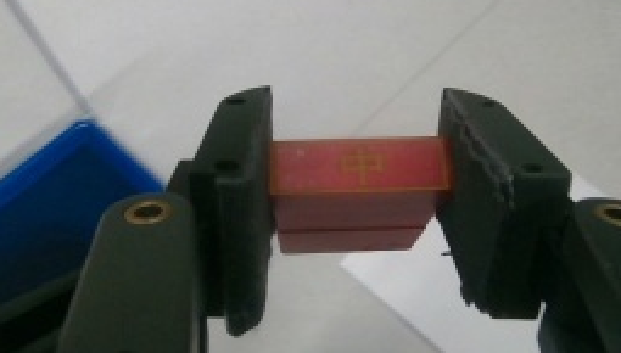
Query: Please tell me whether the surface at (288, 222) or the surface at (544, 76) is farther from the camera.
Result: the surface at (544, 76)
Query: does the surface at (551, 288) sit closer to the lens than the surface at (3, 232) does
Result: yes
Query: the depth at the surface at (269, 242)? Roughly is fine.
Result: 10 cm
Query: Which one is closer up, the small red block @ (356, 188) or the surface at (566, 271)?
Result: the surface at (566, 271)
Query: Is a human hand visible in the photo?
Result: No, none is visible.
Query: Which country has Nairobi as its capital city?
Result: Nairobi is the capital city of Kenya.
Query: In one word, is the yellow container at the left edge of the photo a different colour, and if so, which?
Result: Blue
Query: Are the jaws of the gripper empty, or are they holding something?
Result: The jaws are holding a red rectangular object.
